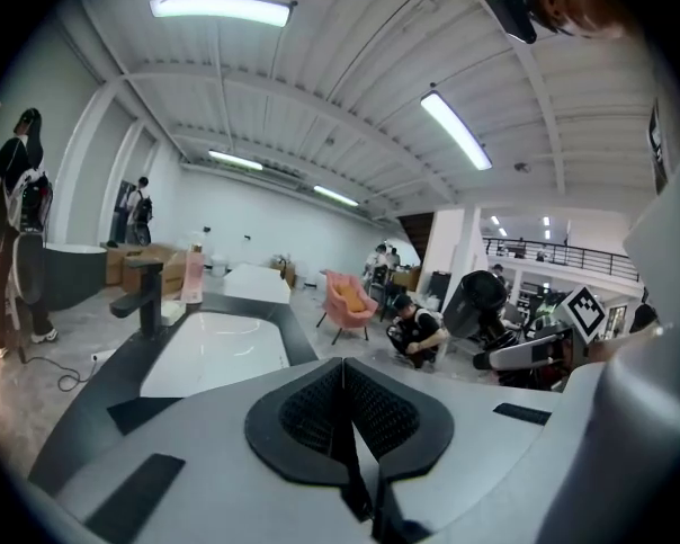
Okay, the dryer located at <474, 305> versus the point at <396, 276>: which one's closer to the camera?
It's the dryer located at <474, 305>.
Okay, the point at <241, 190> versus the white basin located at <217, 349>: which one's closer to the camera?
It's the white basin located at <217, 349>.
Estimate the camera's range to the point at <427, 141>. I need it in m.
About 1.944m from the camera.
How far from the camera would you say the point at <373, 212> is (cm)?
The camera is 509.1cm from the point at <373, 212>.
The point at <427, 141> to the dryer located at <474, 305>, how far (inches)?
They're about 111.0in apart.
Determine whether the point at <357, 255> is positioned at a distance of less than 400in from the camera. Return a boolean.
True
